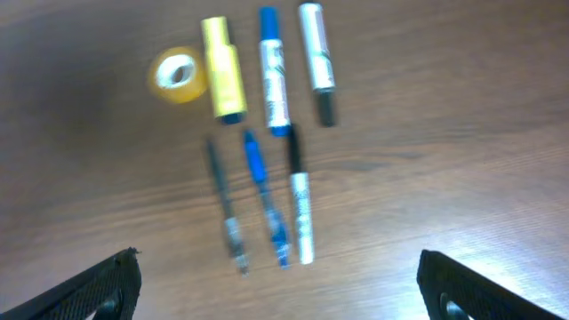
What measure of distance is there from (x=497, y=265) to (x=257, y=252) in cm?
22.6

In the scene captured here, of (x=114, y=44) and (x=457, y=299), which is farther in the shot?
(x=114, y=44)

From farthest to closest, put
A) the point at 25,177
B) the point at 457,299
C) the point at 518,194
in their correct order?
the point at 25,177, the point at 518,194, the point at 457,299

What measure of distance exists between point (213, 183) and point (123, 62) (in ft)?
0.59

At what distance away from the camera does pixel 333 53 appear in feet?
1.01

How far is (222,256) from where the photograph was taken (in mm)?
289

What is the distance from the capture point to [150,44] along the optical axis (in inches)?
12.96

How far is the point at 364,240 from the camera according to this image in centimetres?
28.0

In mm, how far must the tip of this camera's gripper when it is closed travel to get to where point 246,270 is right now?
208

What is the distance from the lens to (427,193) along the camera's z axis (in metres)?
0.28

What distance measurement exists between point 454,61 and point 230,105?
0.772 feet

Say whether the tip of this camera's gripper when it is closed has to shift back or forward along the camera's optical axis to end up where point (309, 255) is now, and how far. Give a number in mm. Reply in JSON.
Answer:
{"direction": "forward", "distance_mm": 182}

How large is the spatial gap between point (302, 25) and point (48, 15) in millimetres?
309

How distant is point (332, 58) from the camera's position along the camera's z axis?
1.009 feet

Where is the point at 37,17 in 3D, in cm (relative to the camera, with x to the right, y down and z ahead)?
(-29.7, -17.2, 34.8)

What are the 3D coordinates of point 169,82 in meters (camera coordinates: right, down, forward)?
(-0.119, -0.081, 0.303)

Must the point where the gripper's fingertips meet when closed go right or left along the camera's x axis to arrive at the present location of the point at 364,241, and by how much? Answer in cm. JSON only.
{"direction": "right", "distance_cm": 8.1}

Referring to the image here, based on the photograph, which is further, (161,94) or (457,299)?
(161,94)

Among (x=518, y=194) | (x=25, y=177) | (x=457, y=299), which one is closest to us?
(x=457, y=299)

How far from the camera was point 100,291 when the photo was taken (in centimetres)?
7.4

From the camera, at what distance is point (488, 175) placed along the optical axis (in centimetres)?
27.8

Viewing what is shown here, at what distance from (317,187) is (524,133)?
20.8cm

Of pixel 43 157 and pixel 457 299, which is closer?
pixel 457 299

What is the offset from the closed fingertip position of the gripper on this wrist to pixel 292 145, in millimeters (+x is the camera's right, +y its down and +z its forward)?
(10, -49, 198)

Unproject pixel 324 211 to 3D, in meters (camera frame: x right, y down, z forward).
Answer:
(0.042, 0.052, 0.287)

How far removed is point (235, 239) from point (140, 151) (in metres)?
0.14

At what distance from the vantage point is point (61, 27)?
0.34 metres
